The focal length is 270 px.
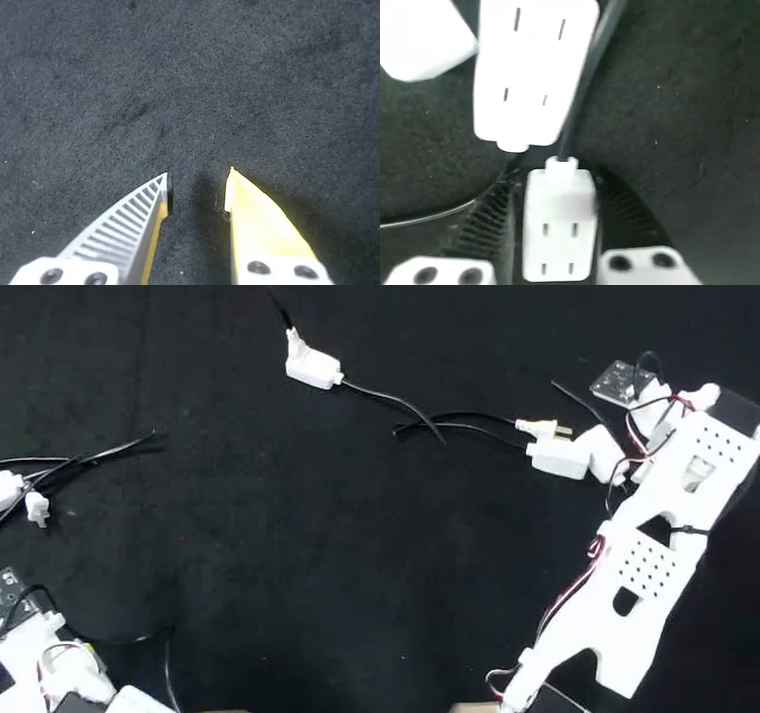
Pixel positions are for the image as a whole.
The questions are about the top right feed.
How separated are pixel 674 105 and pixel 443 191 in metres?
0.108

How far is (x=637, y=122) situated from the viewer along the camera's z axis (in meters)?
0.118

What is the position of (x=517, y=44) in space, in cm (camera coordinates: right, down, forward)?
(-1.5, -2.9, 8.4)

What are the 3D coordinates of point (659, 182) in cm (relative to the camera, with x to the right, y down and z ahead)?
(4.6, 2.2, 13.5)

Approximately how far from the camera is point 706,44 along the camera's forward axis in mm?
106

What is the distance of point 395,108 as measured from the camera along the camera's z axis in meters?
0.098

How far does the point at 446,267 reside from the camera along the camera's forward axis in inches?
2.90

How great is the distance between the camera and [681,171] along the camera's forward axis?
0.134 metres

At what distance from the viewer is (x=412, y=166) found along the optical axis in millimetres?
110

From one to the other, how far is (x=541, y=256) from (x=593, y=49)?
0.290 feet

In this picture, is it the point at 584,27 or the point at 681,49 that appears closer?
the point at 584,27

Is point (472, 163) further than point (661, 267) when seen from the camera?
Yes

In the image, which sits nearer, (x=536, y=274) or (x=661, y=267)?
(x=661, y=267)

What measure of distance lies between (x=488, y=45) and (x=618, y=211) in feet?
0.236

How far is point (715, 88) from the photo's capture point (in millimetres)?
115

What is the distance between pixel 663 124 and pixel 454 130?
0.087 metres

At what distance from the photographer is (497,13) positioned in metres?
0.079

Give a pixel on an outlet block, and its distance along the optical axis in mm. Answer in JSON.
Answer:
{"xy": [558, 238], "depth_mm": 115}
